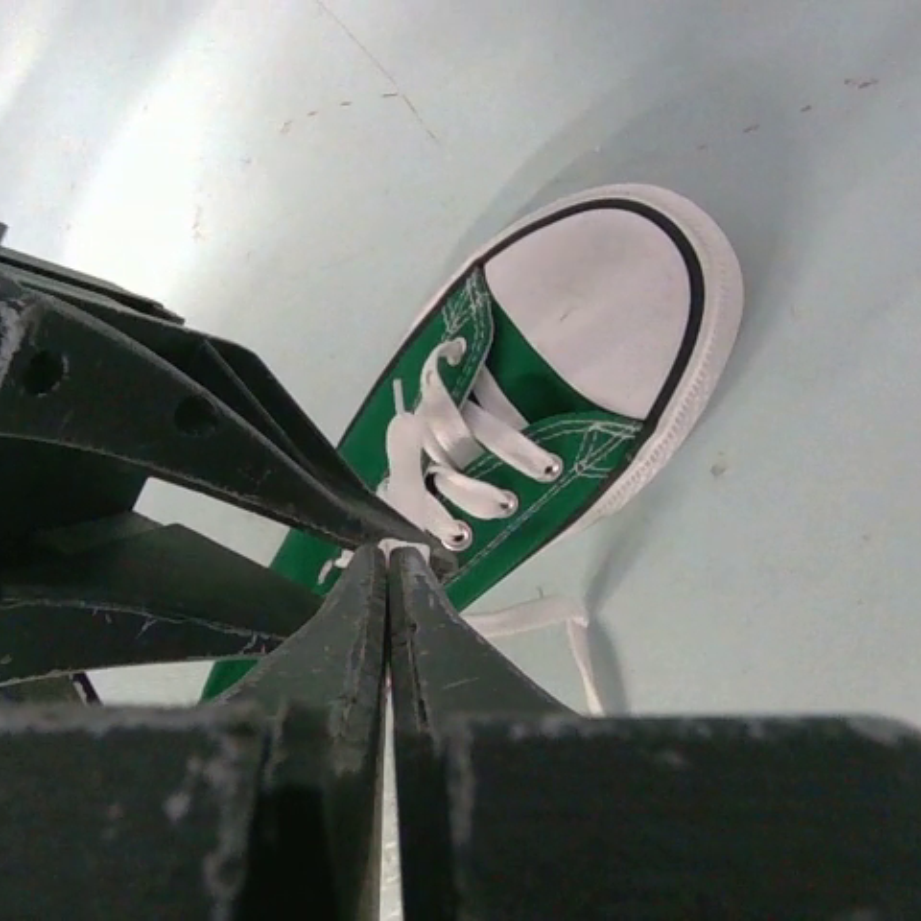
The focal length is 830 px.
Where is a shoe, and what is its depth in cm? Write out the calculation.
Position in the image: (534, 403)
Edges: (470, 261), (640, 489)
Size in pixels = √((640 − 470)² + (489 − 261)²) = 284 px
Physical size ≈ 9.0 cm
Distance from the camera = focal length × physical size ÷ size in pixels = 830 × 9.0 ÷ 284 = 26.3 cm
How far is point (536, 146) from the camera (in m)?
0.28
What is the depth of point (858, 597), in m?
0.25
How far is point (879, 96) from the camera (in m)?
0.23
